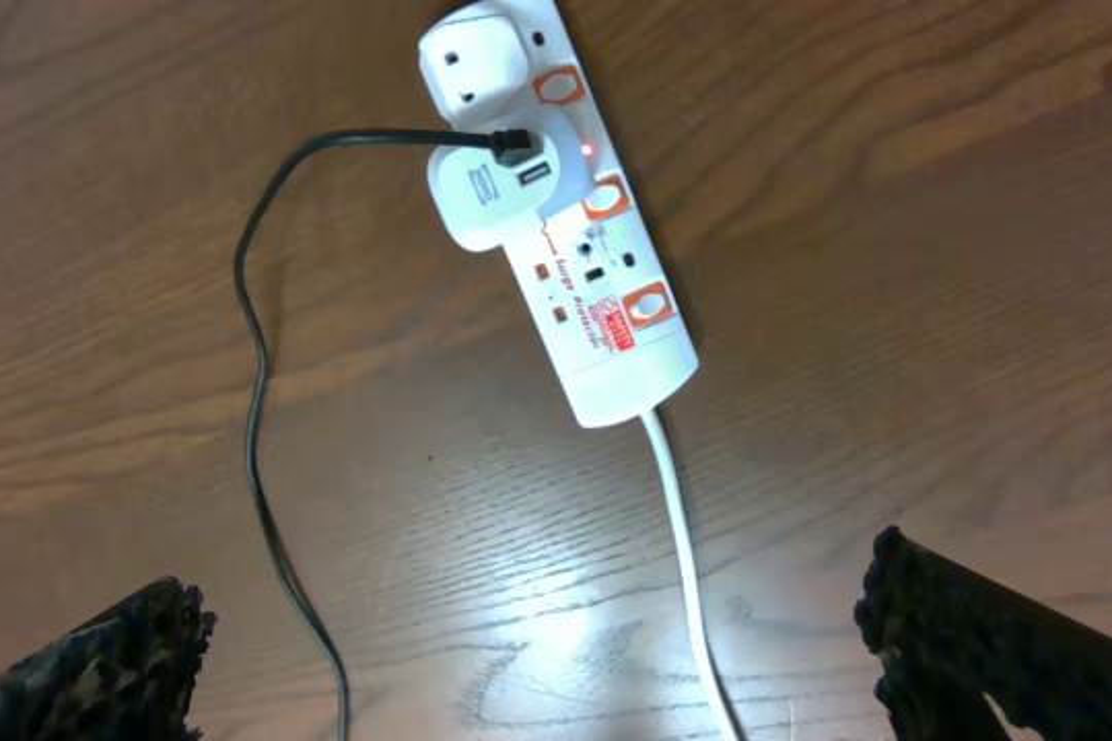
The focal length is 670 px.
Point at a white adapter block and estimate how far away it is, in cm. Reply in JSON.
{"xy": [544, 206], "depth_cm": 28.2}
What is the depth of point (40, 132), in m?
0.380
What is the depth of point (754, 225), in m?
0.322
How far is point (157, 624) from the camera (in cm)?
8.8
